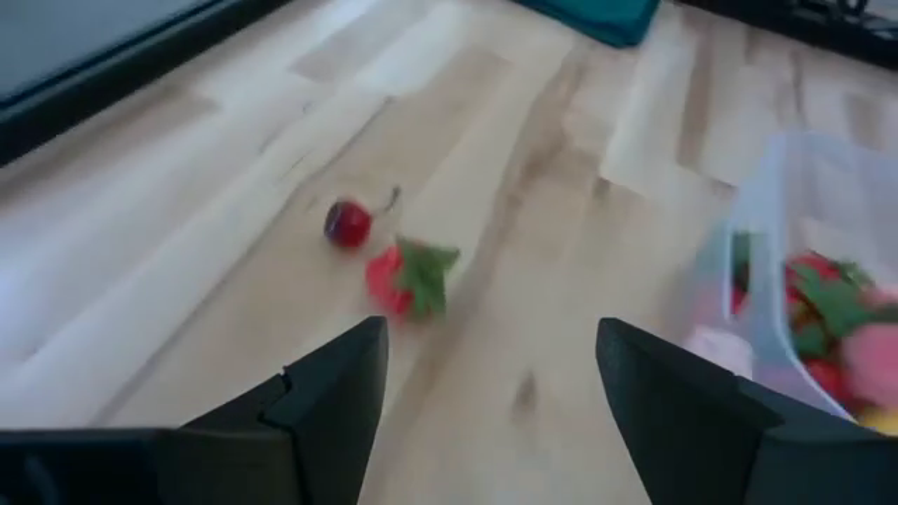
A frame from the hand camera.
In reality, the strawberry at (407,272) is 3 centimetres wide.
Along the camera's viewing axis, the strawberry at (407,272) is 19 centimetres out.
